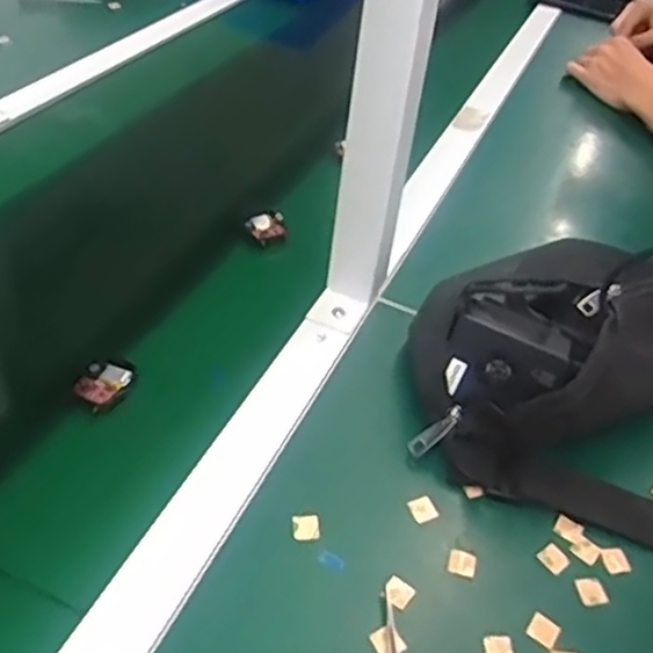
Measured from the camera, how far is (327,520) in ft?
1.596

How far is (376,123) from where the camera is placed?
53.6 cm

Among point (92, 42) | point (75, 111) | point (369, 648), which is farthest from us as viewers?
point (92, 42)

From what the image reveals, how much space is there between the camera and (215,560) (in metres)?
0.456

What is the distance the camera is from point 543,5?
4.286 ft

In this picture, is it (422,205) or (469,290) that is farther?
(422,205)

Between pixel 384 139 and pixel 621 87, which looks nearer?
pixel 384 139

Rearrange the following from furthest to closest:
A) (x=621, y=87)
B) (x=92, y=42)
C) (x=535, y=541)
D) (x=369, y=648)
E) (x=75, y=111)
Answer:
(x=92, y=42), (x=621, y=87), (x=75, y=111), (x=535, y=541), (x=369, y=648)

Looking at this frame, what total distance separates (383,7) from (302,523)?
328 millimetres

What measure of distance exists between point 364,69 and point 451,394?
23.0 cm

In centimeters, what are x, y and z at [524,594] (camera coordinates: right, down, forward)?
(11.6, 15.5, 46.9)

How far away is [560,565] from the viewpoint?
484 millimetres

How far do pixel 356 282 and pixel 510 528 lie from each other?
0.740ft

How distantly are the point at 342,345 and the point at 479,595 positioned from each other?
8.24 inches

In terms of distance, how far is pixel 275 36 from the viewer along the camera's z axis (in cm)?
126.5

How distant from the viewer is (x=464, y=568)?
1.556 feet

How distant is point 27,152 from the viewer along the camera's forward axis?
0.810m

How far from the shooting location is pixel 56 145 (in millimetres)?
824

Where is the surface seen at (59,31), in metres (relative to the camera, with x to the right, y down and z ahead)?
(-0.389, -0.430, 1.081)

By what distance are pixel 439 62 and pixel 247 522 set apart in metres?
2.469

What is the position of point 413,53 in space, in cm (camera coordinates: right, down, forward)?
(5.8, -18.1, 49.2)

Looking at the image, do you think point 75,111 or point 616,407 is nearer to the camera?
point 616,407

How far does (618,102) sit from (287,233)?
21.55 inches
